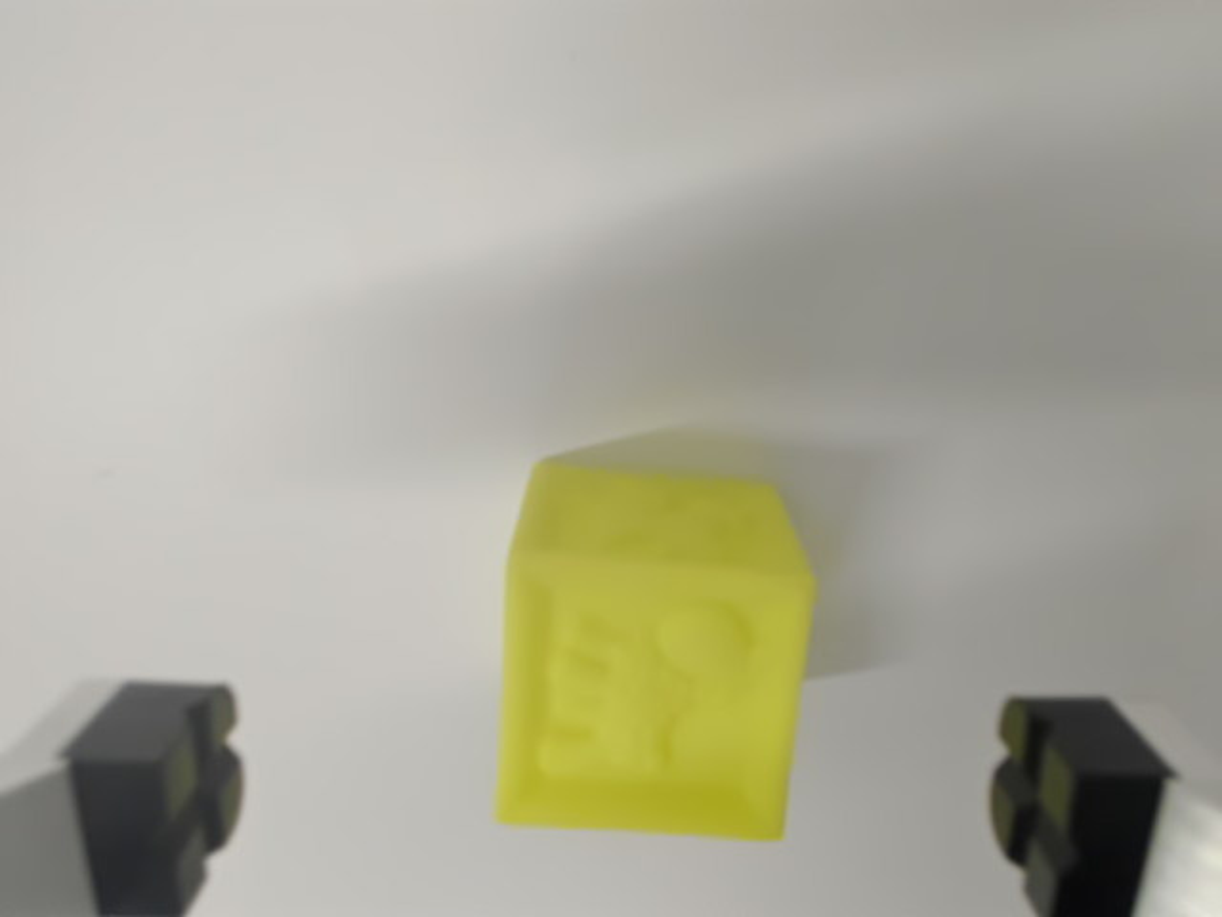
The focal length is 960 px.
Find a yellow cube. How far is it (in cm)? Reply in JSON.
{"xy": [659, 602], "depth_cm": 16.8}
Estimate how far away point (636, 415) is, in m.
0.211
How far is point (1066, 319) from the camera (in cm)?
20.5
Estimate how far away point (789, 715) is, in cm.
17.6
